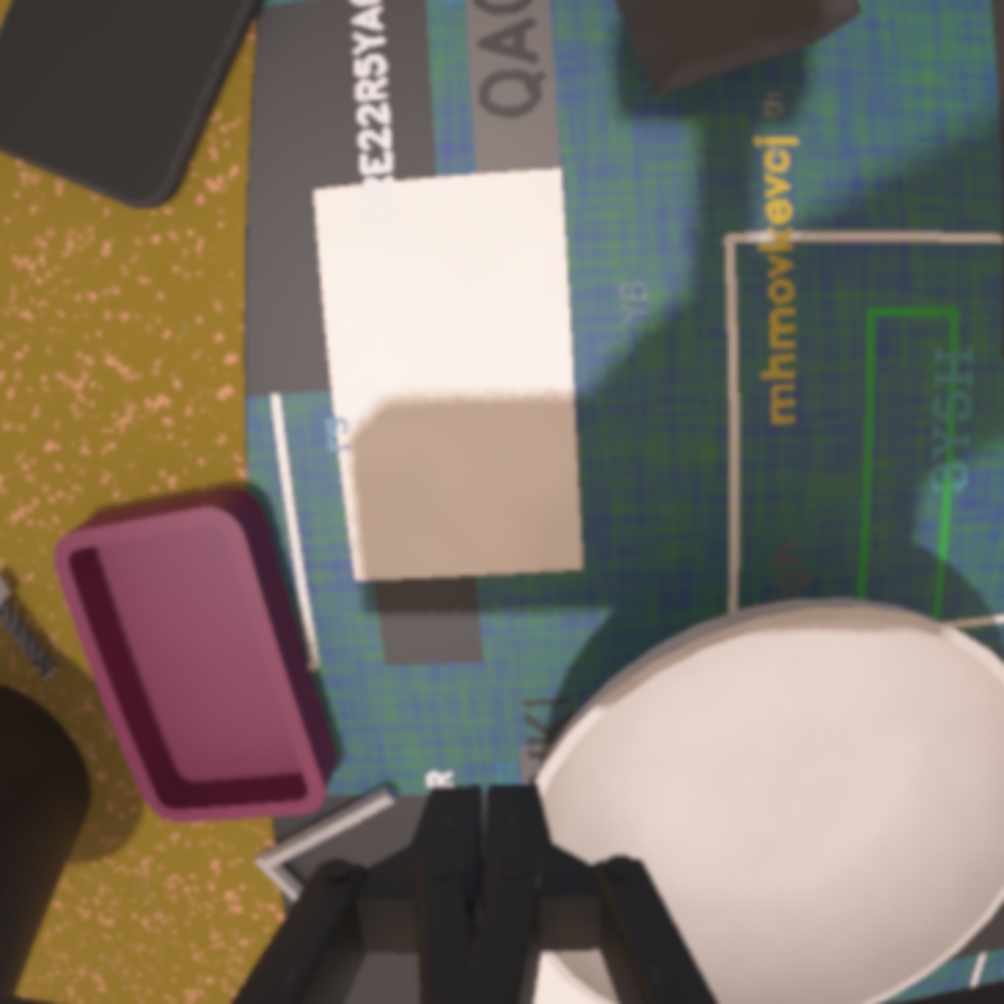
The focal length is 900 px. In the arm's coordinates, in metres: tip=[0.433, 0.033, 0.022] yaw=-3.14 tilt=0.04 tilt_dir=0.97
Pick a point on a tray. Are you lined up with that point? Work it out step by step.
Tray: pixel (199, 656)
Spot straight below the gripper: (507, 594)
Offset right in the image ≈ -0.089 m
Offset up in the image ≈ -0.017 m
Image right, in the arm's axes = (cos(yaw), sin(yaw)) = (cos(-3.14), sin(-3.14)) = (-1.000, -0.002)
Image up, in the arm's axes = (-sin(yaw), cos(yaw)) = (0.002, -1.000)
Move = offset right * image right + offset up * image up = -0.089 * (-1.000, -0.002) + (-0.017) * (0.002, -1.000) = (0.089, 0.017) m
Target = tip + move = (0.433, 0.033) + (0.089, 0.017) = (0.522, 0.050) m
Length of the move = sqrt(0.089^2 + 0.017^2) = 0.091 m
Lined up (within 0.02 m)? 0.091 >= 0.02, so no
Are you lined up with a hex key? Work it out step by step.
Hex key: pixel (317, 837)
Spot straight below the gripper: (507, 594)
Offset right in the image ≈ -0.061 m
Offset up in the image ≈ -0.080 m
Image right, in the arm's axes = (cos(yaw), sin(yaw)) = (cos(-3.14), sin(-3.14)) = (-1.000, -0.002)
Image up, in the arm's axes = (-sin(yaw), cos(yaw)) = (0.002, -1.000)
Move = offset right * image right + offset up * image up = -0.061 * (-1.000, -0.002) + (-0.080) * (0.002, -1.000) = (0.061, 0.080) m
Target = tip + move = (0.433, 0.033) + (0.061, 0.080) = (0.494, 0.113) m
Length of the move = sqrt(0.061^2 + 0.080^2) = 0.101 m
Lined up (within 0.02 m)? 0.101 >= 0.02, so no
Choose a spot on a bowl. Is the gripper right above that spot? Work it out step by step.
Bowl: pixel (807, 799)
Spot straight below the gripper: (507, 594)
Offset right in the image ≈ 0.090 m
Offset up in the image ≈ -0.070 m
Image right, in the arm's axes = (cos(yaw), sin(yaw)) = (cos(-3.14), sin(-3.14)) = (-1.000, -0.002)
Image up, in the arm's axes = (-sin(yaw), cos(yaw)) = (0.002, -1.000)
Move = offset right * image right + offset up * image up = 0.090 * (-1.000, -0.002) + (-0.070) * (0.002, -1.000) = (-0.090, 0.070) m
Target = tip + move = (0.433, 0.033) + (-0.090, 0.070) = (0.343, 0.103) m
Length of the move = sqrt((-0.090)^2 + 0.070^2) = 0.114 m
Lined up (within 0.02 m)? 0.114 >= 0.02, so no
